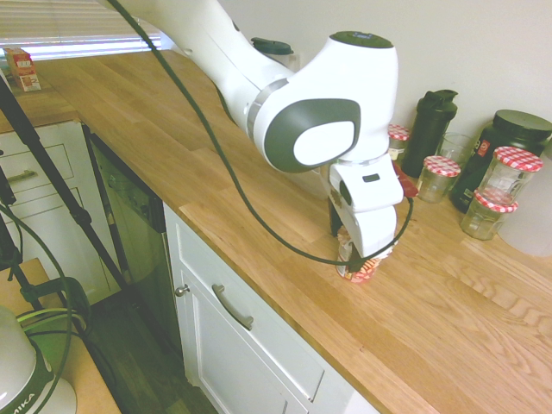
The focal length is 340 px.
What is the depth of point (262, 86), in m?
0.38
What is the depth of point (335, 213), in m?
0.58
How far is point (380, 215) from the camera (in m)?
0.42
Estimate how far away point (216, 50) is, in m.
0.37
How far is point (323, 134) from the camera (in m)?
0.35
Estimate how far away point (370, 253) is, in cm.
44.5
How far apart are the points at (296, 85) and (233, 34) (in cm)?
9.5
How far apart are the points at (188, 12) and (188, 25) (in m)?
0.02
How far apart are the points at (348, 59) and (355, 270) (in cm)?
33.1
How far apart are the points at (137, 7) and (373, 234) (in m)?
0.34
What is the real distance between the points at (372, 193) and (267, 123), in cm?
15.2
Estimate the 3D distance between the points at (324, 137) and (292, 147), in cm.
3.5
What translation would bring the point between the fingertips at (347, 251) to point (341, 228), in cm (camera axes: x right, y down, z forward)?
-0.6, -3.9, 1.8
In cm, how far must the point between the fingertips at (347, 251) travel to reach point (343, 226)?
4.6
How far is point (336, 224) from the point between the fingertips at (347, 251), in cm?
5.0
